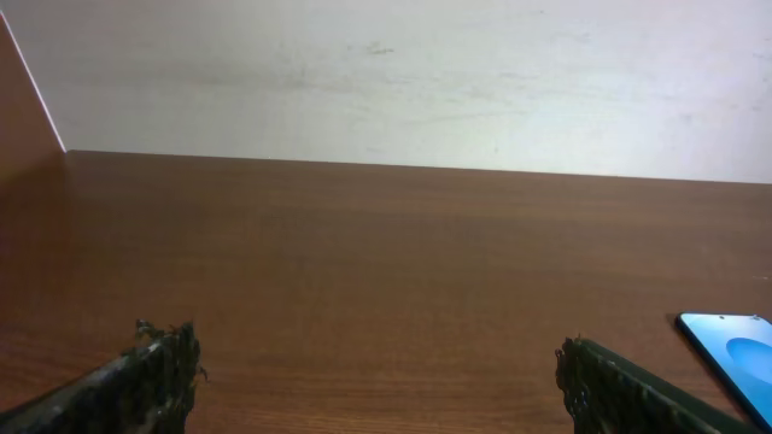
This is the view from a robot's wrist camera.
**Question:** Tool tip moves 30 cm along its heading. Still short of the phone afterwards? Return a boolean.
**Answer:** false

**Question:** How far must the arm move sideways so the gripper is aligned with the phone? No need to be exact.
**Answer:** 28 cm to the right

